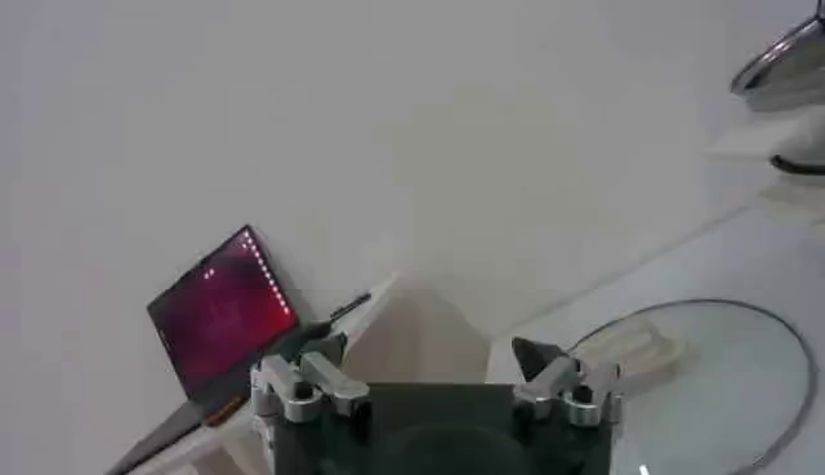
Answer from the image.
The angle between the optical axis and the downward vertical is 85 degrees.
